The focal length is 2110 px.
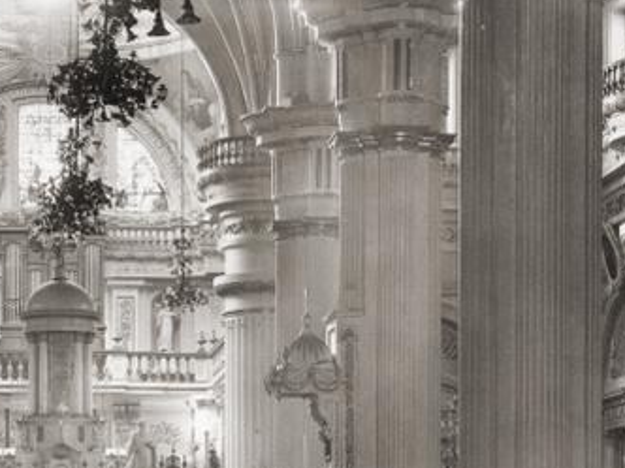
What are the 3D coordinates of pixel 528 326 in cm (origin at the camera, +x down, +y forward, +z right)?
(65, 1487, 150)

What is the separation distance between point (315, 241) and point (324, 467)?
5.06 m

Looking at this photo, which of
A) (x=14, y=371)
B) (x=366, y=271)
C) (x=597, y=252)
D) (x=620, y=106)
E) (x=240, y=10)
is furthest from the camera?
(x=14, y=371)

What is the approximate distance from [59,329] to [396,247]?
11.2 m

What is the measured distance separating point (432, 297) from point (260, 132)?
733 cm

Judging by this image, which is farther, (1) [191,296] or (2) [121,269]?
(2) [121,269]

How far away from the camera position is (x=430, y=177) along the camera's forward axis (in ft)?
71.6

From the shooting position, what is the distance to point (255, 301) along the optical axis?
3195cm

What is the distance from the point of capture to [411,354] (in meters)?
21.1

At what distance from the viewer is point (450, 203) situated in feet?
102

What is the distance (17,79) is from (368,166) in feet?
85.6

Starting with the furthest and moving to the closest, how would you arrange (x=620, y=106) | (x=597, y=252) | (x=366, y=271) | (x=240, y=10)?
(x=240, y=10)
(x=620, y=106)
(x=366, y=271)
(x=597, y=252)

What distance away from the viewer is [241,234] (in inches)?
1260

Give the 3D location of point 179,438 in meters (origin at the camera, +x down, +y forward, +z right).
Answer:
(4.37, 44.82, -2.82)

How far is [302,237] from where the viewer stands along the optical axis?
91.4 ft

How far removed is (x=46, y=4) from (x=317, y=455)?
20724 millimetres

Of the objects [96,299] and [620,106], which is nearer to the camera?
[620,106]

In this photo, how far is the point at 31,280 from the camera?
151 feet

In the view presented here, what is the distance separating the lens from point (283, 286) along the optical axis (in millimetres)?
28201

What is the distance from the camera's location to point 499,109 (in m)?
15.3

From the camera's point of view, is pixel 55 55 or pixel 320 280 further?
pixel 55 55

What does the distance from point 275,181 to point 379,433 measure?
7.88 m

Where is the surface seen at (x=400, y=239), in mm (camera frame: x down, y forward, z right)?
(58, 21359, 877)
